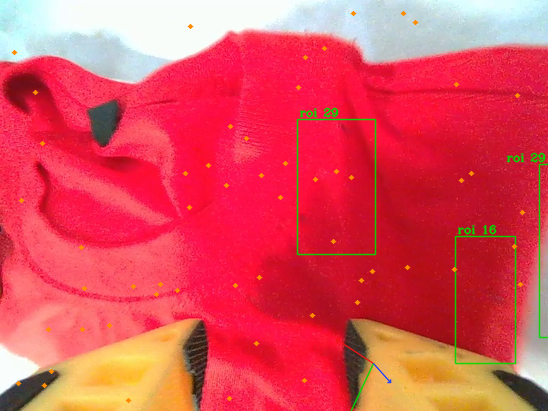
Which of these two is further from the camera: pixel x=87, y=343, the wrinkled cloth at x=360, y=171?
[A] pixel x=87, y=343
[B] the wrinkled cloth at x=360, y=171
A
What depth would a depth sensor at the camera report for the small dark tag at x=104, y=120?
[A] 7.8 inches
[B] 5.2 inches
B
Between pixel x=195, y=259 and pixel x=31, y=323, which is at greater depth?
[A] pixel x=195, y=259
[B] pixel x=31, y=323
B
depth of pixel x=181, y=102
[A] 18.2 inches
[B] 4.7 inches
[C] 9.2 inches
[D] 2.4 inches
B
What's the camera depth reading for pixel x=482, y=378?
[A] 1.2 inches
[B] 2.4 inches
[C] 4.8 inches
B
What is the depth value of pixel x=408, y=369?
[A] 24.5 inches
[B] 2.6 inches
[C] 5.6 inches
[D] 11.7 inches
B
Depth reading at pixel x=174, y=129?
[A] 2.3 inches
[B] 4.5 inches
B
